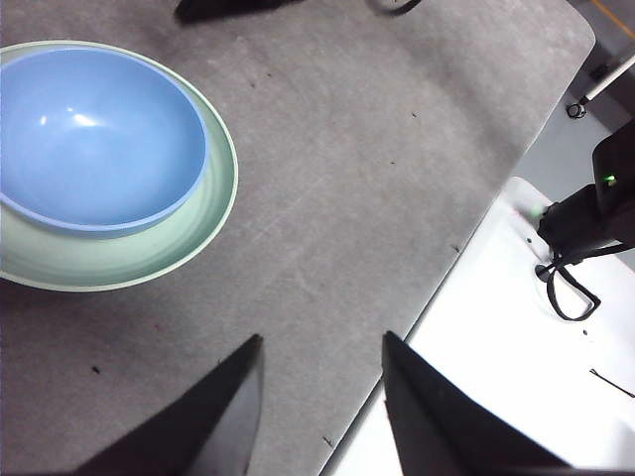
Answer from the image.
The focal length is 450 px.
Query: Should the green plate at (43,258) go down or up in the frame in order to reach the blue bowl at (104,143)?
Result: Up
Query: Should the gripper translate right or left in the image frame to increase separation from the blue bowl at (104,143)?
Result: Right
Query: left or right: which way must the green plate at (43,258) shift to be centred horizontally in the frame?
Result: Right
